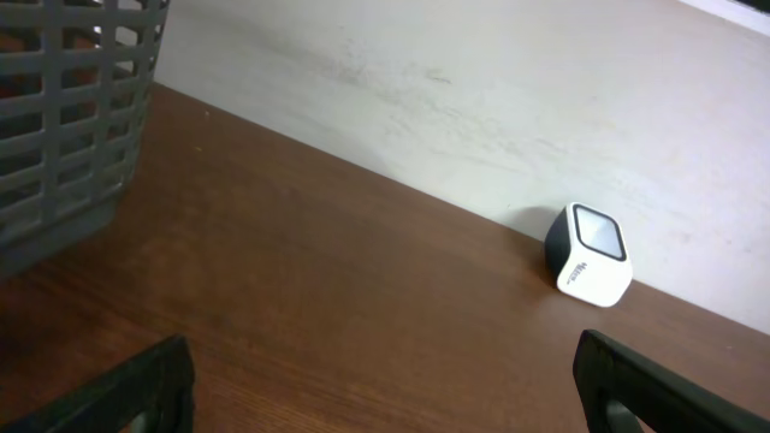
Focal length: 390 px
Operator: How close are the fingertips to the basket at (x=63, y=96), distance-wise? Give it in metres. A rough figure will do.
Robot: 0.25 metres from the fingertips.
